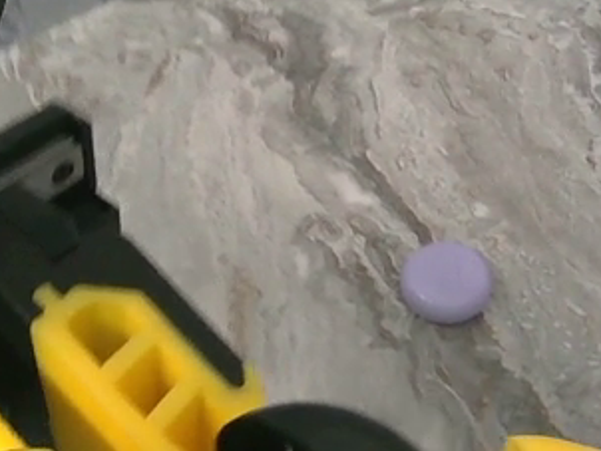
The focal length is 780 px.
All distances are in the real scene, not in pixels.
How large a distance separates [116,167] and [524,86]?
0.952 ft

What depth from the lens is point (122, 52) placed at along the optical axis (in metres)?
0.61

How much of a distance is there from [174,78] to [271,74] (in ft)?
0.24

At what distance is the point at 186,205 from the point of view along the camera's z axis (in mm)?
507

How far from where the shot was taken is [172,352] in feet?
0.44

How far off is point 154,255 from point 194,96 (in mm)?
142

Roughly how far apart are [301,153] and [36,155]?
371 millimetres

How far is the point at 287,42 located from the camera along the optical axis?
1.961 ft

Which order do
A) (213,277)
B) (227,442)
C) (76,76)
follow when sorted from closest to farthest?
(227,442)
(213,277)
(76,76)

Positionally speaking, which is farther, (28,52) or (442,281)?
(28,52)

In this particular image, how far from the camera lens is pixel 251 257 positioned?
1.570 feet

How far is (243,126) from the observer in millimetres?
546

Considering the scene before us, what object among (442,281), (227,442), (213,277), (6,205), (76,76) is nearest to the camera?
(227,442)

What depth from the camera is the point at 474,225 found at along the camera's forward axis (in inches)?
18.81

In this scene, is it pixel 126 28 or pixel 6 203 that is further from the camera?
pixel 126 28

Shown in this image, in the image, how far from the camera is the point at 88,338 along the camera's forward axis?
0.449ft

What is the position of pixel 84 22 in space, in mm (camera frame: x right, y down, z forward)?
(-180, -169, 635)

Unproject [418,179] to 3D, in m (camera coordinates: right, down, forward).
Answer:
(0.076, -0.030, 0.503)

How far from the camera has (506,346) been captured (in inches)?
16.87

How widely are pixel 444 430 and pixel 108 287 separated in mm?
300

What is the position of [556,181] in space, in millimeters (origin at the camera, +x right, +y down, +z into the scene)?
(160, -28, 493)

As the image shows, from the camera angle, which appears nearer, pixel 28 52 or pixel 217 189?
pixel 217 189

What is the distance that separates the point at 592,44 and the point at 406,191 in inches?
7.63
